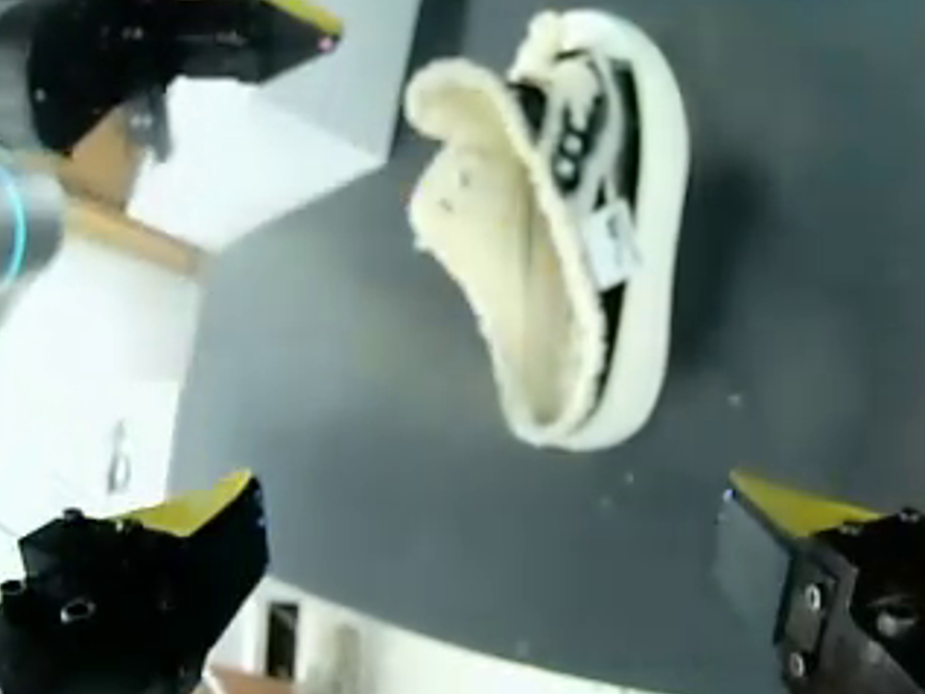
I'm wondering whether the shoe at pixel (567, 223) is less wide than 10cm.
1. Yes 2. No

2.

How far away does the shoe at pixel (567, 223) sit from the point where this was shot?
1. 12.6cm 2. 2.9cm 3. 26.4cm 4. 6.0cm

3.

